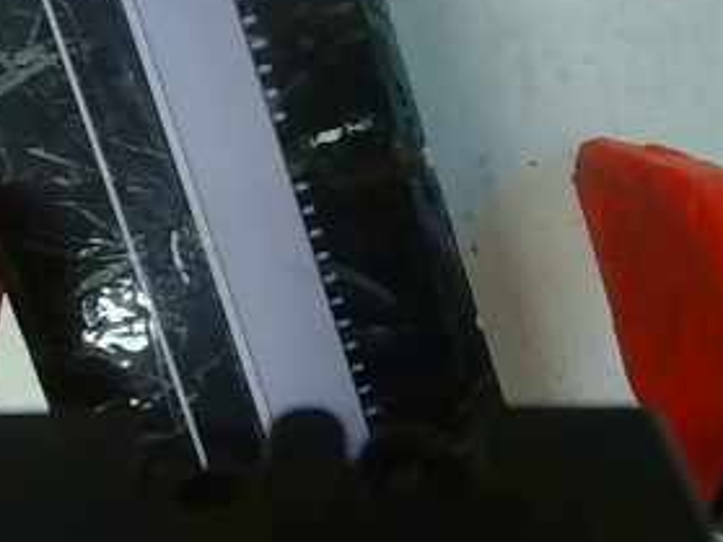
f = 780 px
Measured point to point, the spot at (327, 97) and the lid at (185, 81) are 2 cm apart.
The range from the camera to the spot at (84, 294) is 10 cm.
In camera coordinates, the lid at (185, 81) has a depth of 9 cm.
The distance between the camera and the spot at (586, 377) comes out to 13 cm.
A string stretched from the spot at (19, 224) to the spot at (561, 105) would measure 8 cm.
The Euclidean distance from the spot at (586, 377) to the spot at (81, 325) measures 8 cm.
